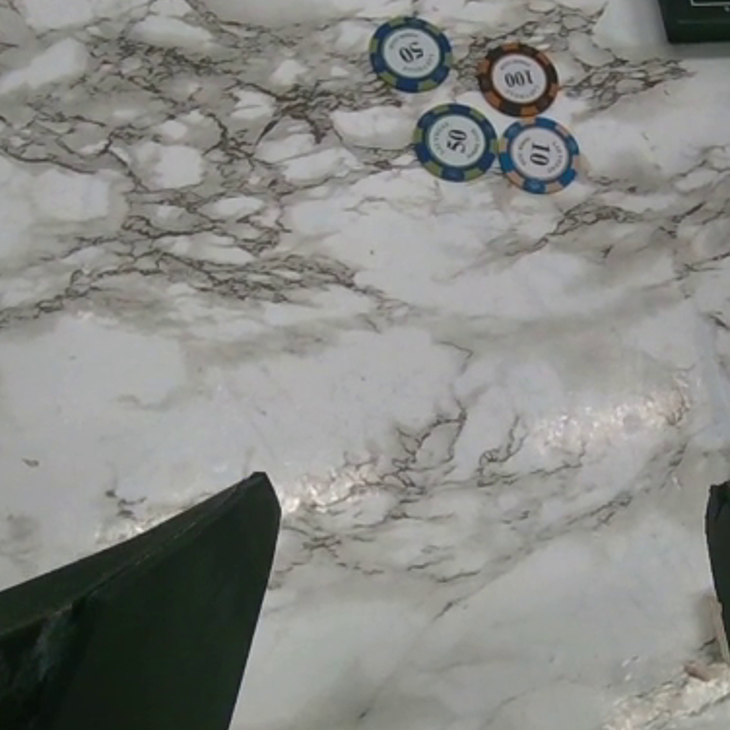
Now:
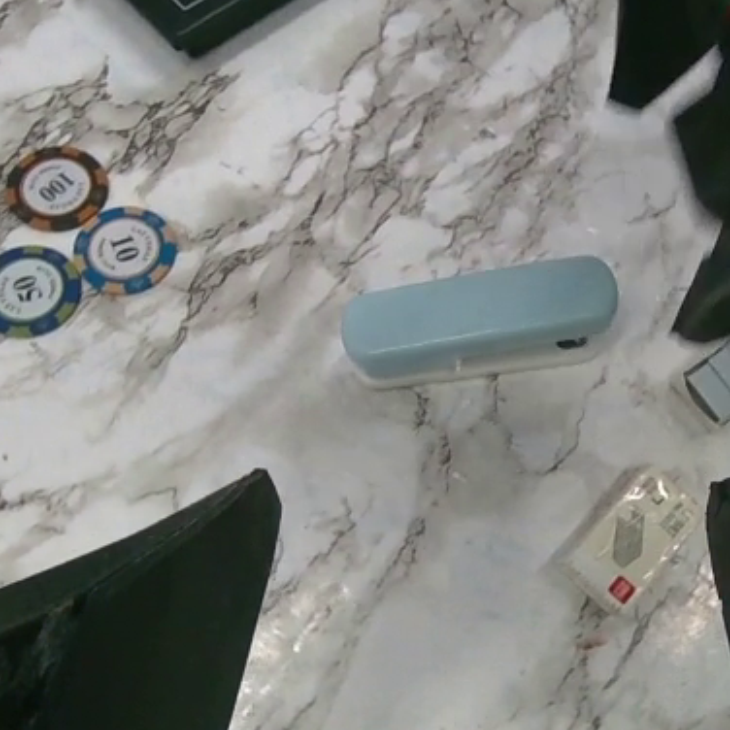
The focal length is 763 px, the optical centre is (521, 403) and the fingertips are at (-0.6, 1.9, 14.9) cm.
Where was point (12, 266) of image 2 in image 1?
[456, 118]
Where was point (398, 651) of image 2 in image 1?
[556, 579]
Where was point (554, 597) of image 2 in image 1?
[690, 619]
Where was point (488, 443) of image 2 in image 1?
[712, 472]
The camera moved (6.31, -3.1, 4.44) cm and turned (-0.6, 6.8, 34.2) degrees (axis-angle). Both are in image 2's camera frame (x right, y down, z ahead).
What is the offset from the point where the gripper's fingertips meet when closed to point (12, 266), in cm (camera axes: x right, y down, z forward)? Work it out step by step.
Same point in image 1: (456, 118)
Lens distortion: small
Without the rotation = (456, 118) rotated by (0.6, -6.8, -34.2) degrees = (211, 216)
Shift in x = 211 - 12 = 199 px
Pixels from centre = 211 - 521 = -310 px
Depth = (focal length * move right - pixels from centre * move ahead) / shift = (763 * 6.31 - (-310) * 4.44) / 199 = (4814.53 - (-1376.4)) / 199 = 6190.93 / 199 = 31.1 cm
Right of the camera: about -21.0 cm
Down from the camera: about -5.6 cm
From the fingertips = (right, down, depth) - fingertips = (-21.0, -5.6, 31.1) - (-0.6, 1.9, 14.9) = (-20.4, -7.5, 16.2) cm
Would closing now pinch that exact spot? no
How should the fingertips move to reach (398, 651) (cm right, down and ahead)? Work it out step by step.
Same point in image 1: (556, 579)
Lens distortion: small
Without the rotation = (556, 579) rotated by (0.6, -6.8, -34.2) degrees = (561, 546)
Shift in x = 561 - 398 = 163 px
Pixels from centre = 561 - 521 = 40 px
Depth = (focal length * move right - pixels from centre * move ahead) / shift = (763 * 6.31 - 40 * 4.44) / 163 = (4814.53 - 177.6) / 163 = 4636.93 / 163 = 28.4 cm
Right of the camera = (x - centre x) * depth / focal length = (398 - 521) * 28.4 / 763 = -4.6 cm
Down from the camera = (y - centre y) * depth / focal length = (651 - 403) * 28.4 / 763 = 9.2 cm
From the fingertips = (right, down, depth) - fingertips = (-4.6, 9.2, 28.4) - (-0.6, 1.9, 14.9) = (-4.0, 7.3, 13.5) cm
Would closing now pinch that exact spot? no
